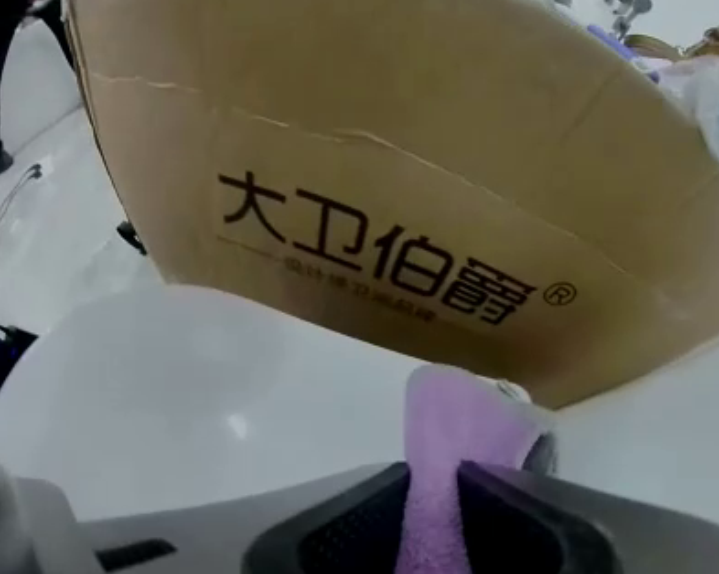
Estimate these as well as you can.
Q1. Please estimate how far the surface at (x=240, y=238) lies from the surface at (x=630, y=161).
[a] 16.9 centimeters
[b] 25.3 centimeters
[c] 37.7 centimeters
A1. [c]

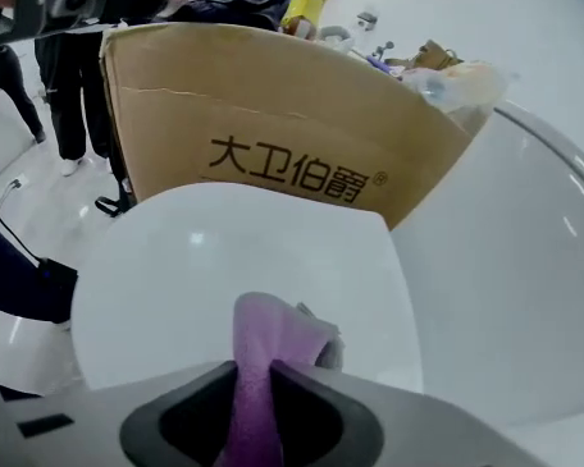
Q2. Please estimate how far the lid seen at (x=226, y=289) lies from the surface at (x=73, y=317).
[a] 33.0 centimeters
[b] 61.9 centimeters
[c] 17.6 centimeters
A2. [c]

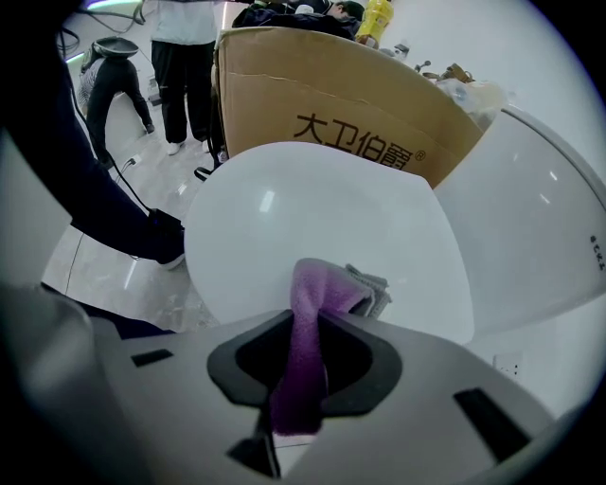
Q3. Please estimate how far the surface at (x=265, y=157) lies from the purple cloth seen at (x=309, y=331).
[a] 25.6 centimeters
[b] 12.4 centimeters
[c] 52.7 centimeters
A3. [a]

